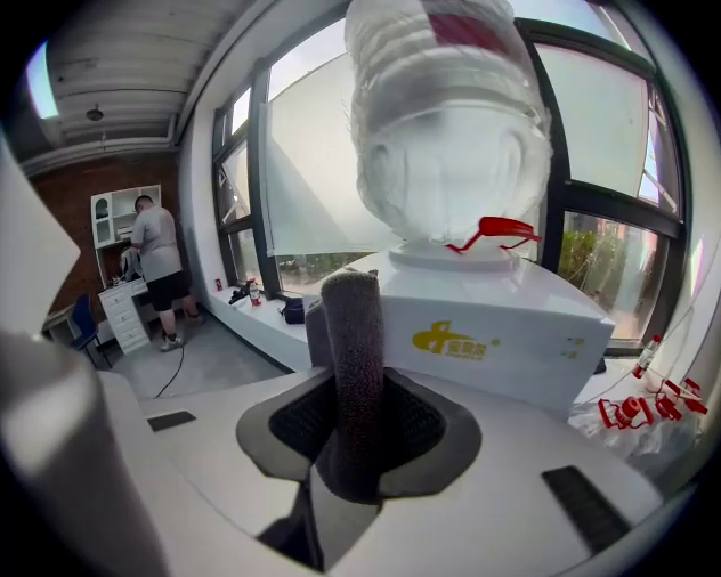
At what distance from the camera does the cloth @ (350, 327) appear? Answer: Looks like 8.6cm.
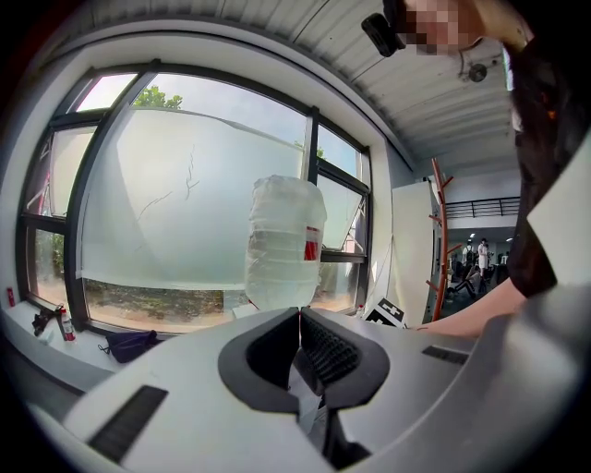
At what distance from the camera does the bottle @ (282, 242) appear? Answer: Looks like 38.2cm.
